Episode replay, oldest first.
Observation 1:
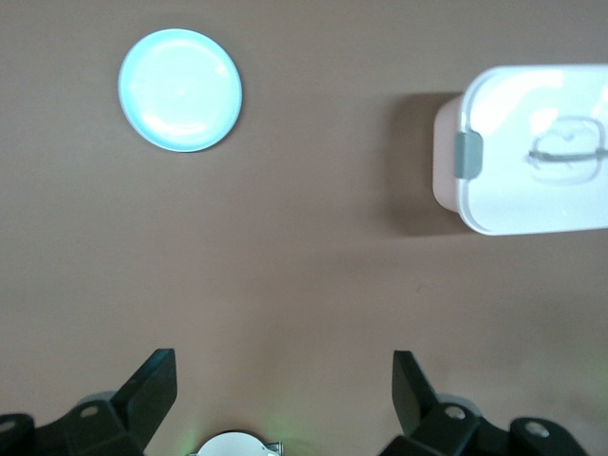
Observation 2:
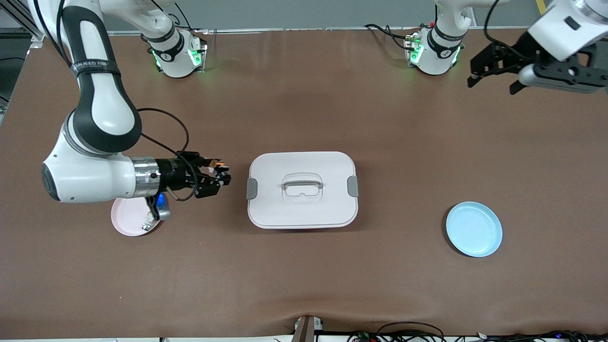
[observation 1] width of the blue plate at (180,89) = 189 millimeters.
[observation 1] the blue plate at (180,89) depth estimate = 587 millimeters.
